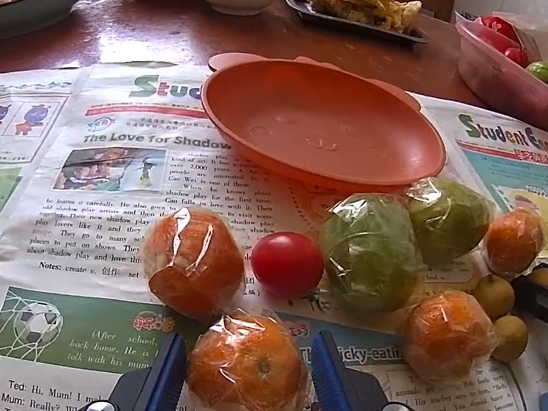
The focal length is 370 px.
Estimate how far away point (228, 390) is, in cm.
10.2
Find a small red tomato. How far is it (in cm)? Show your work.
Pixel: (288, 259)
Edges: (287, 232), (287, 297)
Apparent size = 297 - 232 = 65 px
True size ≈ 2.6 cm
Depth = focal length · true size / apparent size = 370 · 2.6 / 65 = 14.8 cm
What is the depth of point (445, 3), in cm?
92.3
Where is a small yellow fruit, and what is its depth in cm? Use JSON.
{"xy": [511, 330], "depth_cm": 14.3}
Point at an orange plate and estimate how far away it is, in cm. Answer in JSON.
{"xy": [311, 121], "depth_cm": 24.1}
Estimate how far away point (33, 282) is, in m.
0.145
